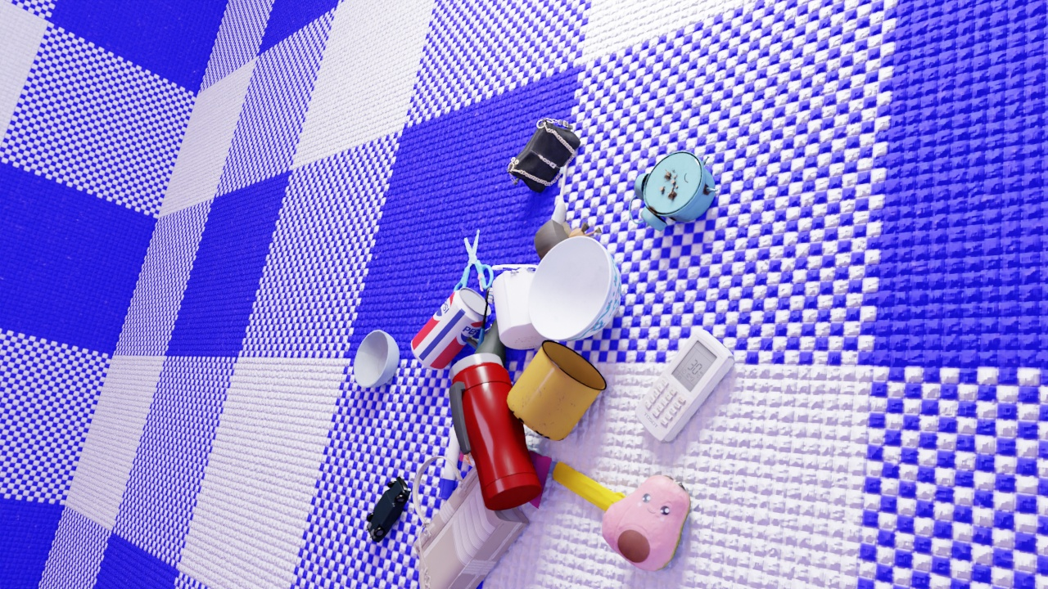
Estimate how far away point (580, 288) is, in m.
0.98
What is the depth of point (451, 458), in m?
1.14
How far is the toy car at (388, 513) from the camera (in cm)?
120.4
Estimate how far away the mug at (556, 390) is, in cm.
99.4
